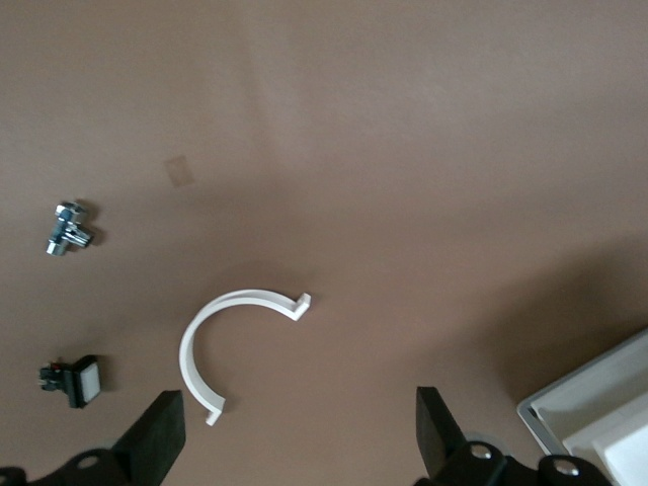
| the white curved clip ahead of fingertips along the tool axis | 269 millimeters. |
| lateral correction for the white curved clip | Left. |
